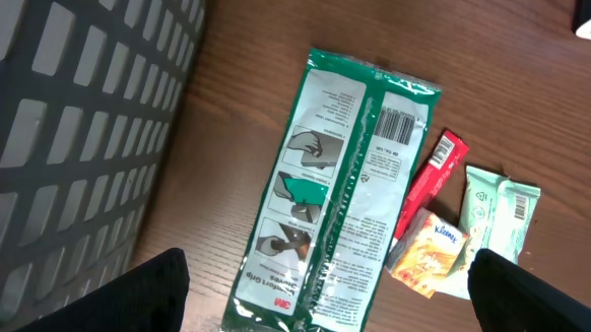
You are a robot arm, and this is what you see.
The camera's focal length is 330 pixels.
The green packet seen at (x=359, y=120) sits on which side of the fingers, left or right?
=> right
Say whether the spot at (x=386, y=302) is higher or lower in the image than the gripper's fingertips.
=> lower
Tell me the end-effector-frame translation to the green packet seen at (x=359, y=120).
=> right: 3.2 centimetres, down: 4.5 centimetres, forward: 23.5 centimetres
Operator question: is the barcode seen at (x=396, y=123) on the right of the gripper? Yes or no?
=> yes
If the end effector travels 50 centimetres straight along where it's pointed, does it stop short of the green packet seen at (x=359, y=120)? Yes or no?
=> no
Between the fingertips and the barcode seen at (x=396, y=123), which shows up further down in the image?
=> the fingertips
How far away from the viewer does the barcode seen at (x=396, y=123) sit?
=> 32.8 centimetres
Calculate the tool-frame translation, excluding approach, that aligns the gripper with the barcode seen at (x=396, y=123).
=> right: 6.9 centimetres, down: 4.9 centimetres
